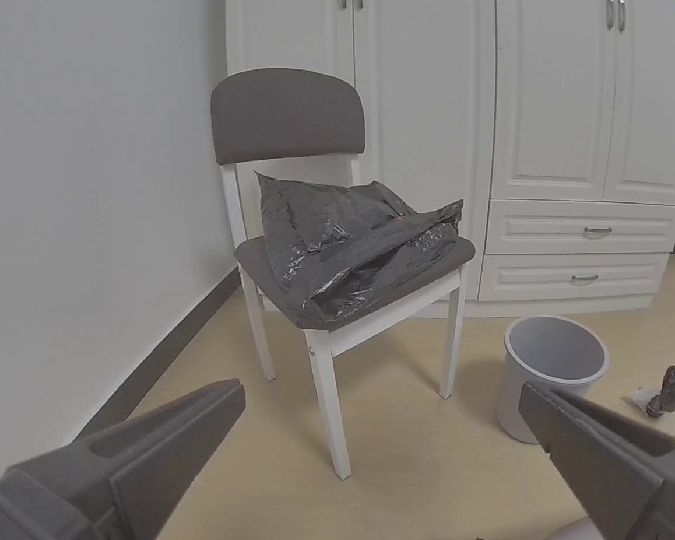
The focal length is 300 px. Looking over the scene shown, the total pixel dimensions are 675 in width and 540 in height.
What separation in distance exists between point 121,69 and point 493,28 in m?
1.03

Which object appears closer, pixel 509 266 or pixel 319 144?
pixel 319 144

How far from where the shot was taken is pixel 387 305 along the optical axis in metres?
0.46

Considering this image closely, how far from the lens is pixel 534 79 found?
628 mm

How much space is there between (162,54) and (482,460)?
143.1cm

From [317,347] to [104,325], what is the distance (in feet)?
2.16

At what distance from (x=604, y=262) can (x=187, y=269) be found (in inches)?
58.54

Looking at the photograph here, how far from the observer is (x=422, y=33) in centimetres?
64.3

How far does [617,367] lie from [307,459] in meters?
0.92

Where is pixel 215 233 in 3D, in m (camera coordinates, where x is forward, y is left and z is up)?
(1.210, 0.502, 0.142)

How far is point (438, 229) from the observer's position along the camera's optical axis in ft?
1.63

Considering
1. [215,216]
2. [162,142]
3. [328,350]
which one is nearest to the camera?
[328,350]

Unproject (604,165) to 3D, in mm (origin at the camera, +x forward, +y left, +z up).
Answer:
(680, -821, 309)

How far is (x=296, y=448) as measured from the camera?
0.66m

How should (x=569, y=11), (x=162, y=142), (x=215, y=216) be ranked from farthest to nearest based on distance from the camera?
(x=215, y=216) → (x=162, y=142) → (x=569, y=11)

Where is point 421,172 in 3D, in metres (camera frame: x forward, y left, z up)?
(0.825, -0.240, 0.282)

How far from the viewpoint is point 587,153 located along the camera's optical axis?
0.68m

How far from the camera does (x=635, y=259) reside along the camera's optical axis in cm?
77.6

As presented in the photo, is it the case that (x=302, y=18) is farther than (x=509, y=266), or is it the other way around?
(x=509, y=266)

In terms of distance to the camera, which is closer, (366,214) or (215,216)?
(366,214)

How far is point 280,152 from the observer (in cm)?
65.1

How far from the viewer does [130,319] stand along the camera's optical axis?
796mm

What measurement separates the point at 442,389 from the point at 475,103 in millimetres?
781
